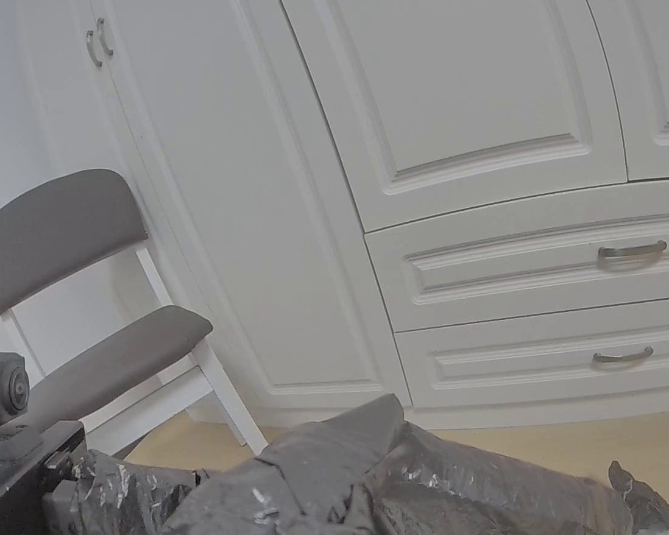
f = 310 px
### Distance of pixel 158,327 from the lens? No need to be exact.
The distance between the lens and pixel 158,327 is 45 cm.

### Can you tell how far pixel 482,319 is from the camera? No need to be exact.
Seen from the camera, pixel 482,319 lies at a depth of 48 cm.

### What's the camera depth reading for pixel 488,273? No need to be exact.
Pixel 488,273 has a depth from the camera of 46 cm.

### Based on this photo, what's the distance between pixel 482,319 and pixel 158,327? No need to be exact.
Straight-line distance, pixel 482,319 to pixel 158,327: 52 cm.

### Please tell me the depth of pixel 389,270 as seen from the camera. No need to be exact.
From where the picture was taken, pixel 389,270 is about 51 cm away.

